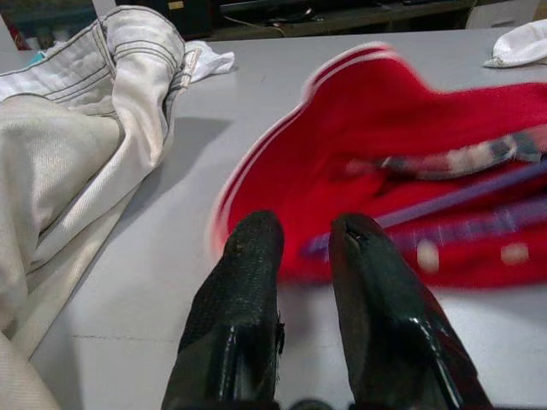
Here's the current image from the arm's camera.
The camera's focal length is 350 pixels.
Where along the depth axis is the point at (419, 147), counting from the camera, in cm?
19.6 cm.

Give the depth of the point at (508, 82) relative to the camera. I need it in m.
0.421 m.

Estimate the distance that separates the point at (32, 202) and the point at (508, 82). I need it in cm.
49.5 cm.

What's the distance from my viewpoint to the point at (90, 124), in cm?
20.8 cm.

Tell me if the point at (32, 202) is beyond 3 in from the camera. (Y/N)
Y.

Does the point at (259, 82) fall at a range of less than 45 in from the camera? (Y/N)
Y.

